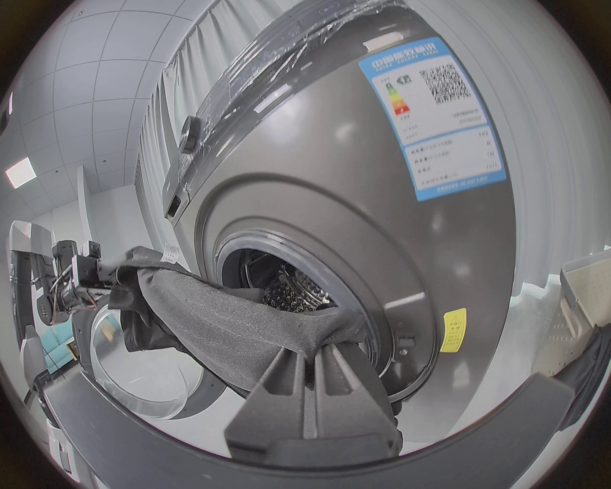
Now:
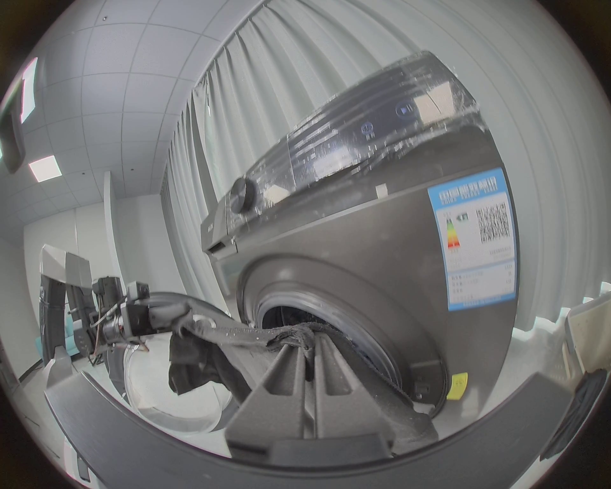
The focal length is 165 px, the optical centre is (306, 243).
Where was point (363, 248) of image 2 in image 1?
[299, 142]
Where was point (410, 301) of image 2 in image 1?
[364, 198]
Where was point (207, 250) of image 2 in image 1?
[167, 214]
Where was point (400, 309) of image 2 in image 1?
[355, 215]
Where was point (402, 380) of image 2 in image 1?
[377, 328]
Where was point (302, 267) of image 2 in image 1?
[246, 194]
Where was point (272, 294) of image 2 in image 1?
[228, 238]
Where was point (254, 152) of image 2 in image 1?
hidden
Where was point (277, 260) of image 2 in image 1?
[224, 196]
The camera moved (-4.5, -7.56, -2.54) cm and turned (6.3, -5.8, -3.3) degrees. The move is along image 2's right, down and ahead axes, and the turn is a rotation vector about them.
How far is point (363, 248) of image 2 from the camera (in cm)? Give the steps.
Match in image 1: (299, 142)
Lens distortion: too large to triangulate
Estimated depth ≈ 16.0 cm
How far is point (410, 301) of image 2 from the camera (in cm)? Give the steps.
Match in image 1: (364, 198)
Lens distortion: too large to triangulate
Estimated depth ≈ 14.3 cm
